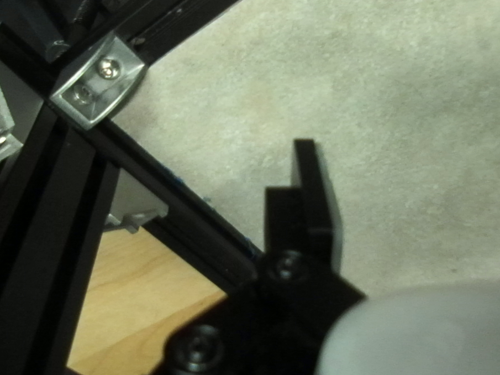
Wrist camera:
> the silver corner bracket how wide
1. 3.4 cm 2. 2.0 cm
2
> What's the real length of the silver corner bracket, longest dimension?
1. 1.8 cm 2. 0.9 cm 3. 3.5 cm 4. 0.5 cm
3
